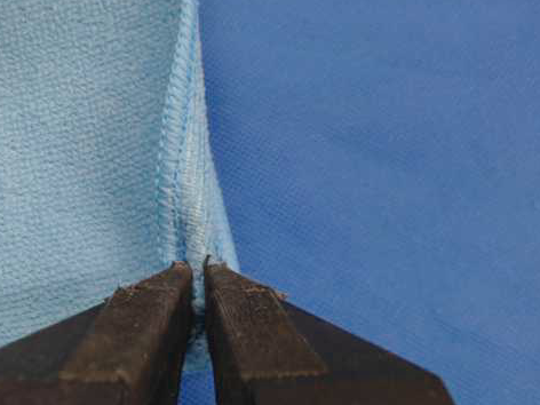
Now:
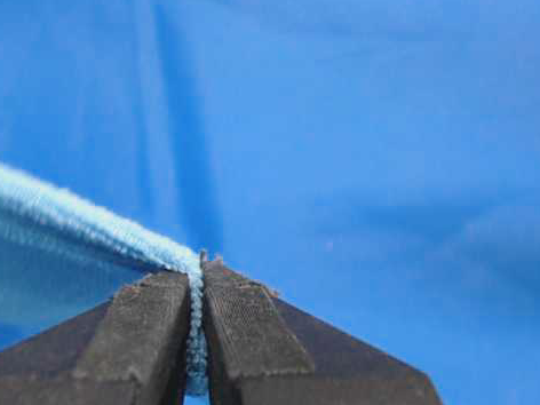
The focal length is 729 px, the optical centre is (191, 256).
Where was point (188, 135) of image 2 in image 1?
out of view
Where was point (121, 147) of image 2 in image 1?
out of view
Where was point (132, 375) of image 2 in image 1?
on the gripper
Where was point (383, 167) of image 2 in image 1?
out of view
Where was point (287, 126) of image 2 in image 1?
out of view
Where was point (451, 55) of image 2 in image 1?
out of view
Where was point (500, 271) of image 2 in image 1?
out of view
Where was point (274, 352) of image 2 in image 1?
on the gripper
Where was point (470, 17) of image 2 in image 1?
out of view
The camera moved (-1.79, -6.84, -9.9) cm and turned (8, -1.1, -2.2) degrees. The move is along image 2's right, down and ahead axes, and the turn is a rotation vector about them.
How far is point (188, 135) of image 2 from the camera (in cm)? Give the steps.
Same point in image 1: out of view, so can't triangulate
Depth: about 34.5 cm
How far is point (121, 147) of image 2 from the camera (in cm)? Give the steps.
Same point in image 1: out of view, so can't triangulate
Depth: about 34.2 cm
